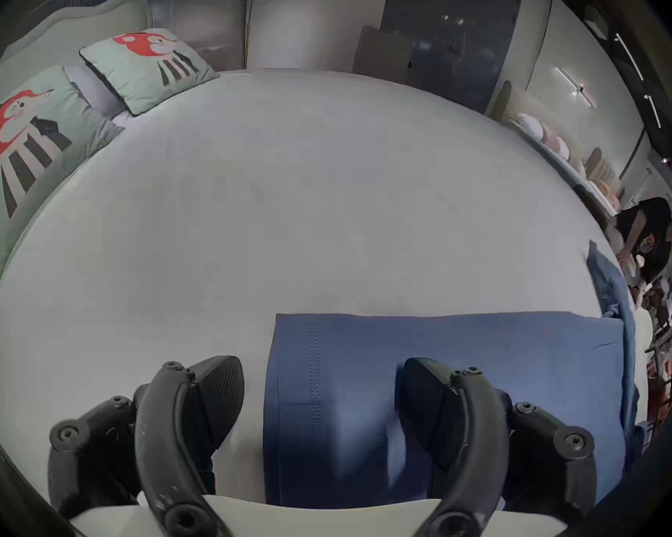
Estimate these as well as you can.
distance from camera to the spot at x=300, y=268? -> Its depth is about 13.1 cm.
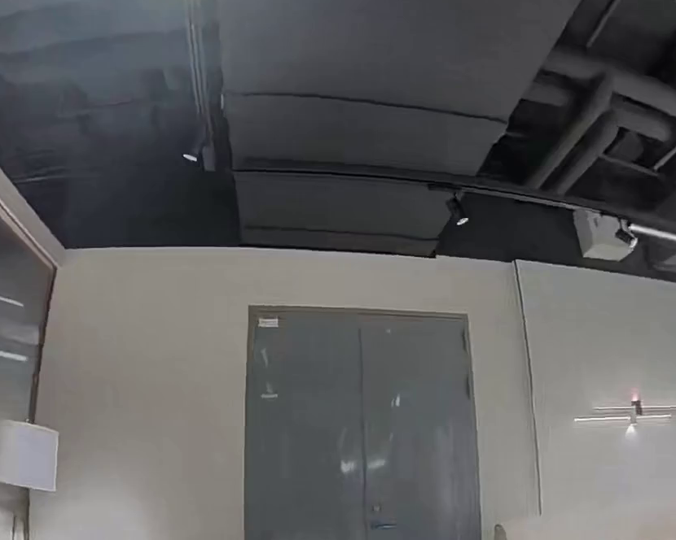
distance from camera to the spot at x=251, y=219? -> Its depth is about 290.2 cm.
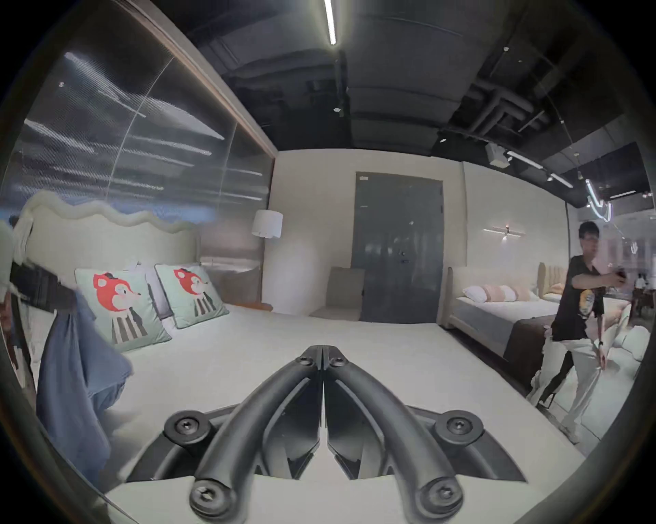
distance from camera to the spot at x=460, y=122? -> Its depth is about 240.4 cm.
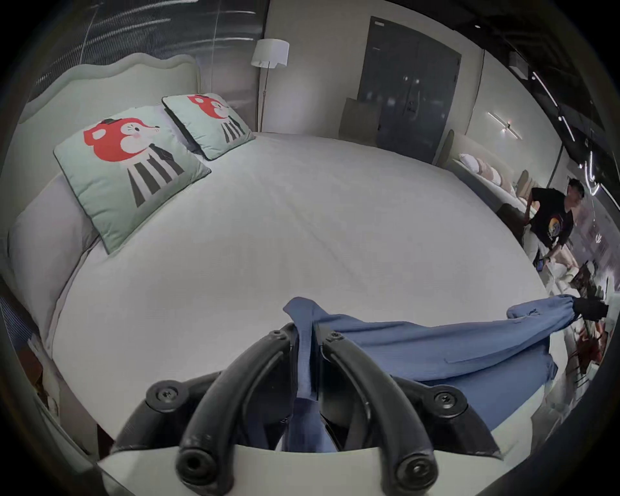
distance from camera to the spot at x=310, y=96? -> Its depth is about 193.4 cm.
